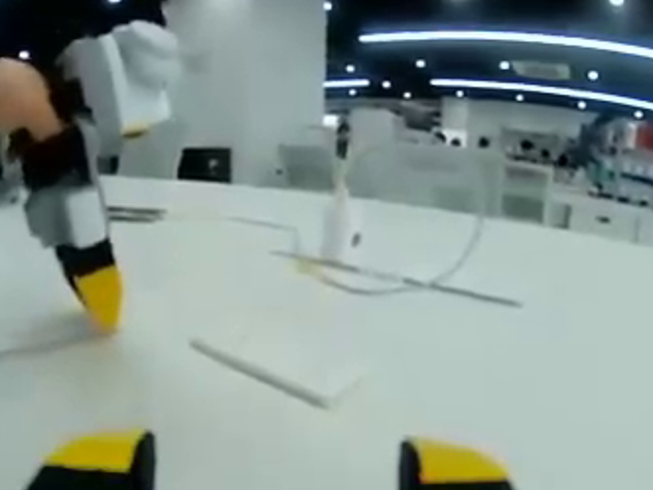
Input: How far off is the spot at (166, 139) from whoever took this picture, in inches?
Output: 75.5 in.
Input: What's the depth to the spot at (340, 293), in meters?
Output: 0.379 m.
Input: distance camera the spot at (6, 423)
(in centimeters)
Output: 14.3 cm.
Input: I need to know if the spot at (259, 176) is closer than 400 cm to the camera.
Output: Yes.
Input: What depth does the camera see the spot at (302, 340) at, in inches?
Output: 11.0 in.
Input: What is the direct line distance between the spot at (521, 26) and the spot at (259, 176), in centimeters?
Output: 377.2 cm.
